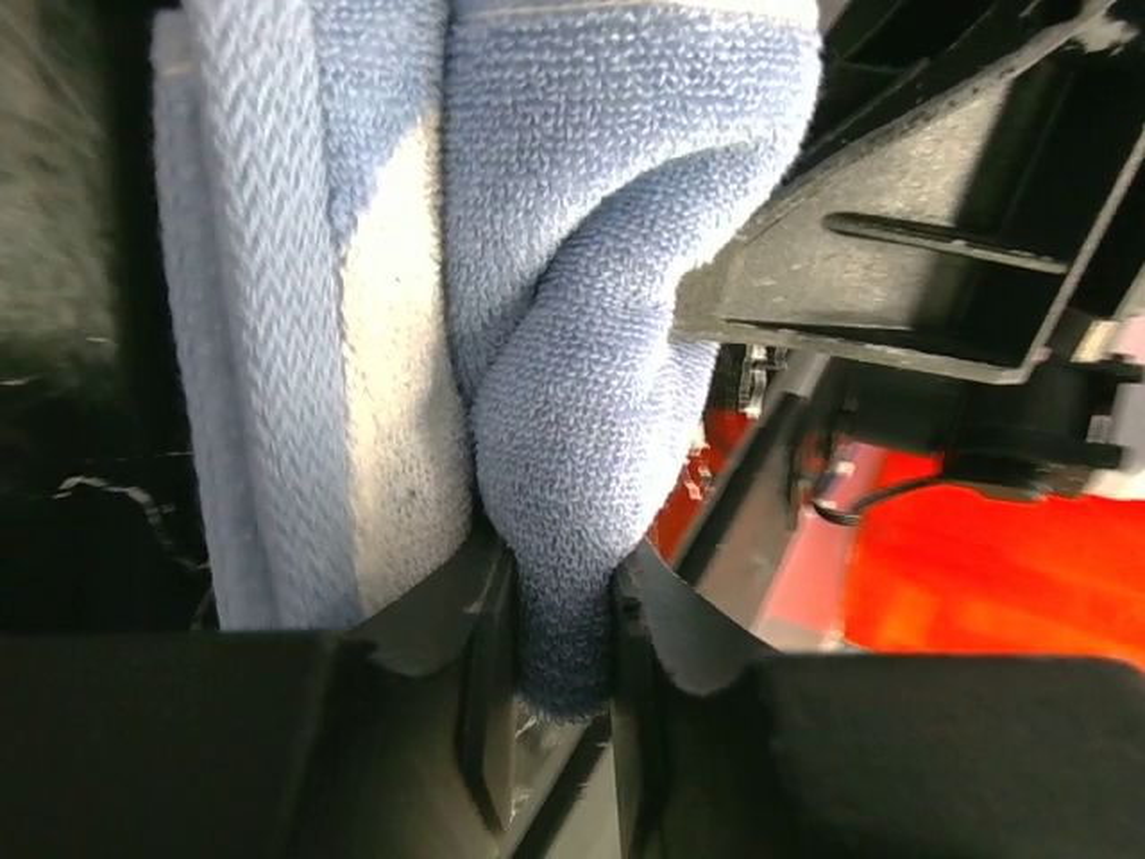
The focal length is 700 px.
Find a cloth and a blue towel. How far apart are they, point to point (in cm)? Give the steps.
Cloth: at (299, 106), depth ≈ 8.3 cm
Blue towel: at (621, 133), depth ≈ 9.2 cm
Offset in the image plane ≈ 3.9 cm
Depth offset = 9.2 - 8.3 = 0.9 cm
Total distance = sqrt(offset in the image plane^2 + depth offset^2) = sqrt(3.9^2 + 0.9^2) = 4.0 cm
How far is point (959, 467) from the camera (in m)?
0.401
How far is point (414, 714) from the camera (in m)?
0.046
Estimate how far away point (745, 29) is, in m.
0.089
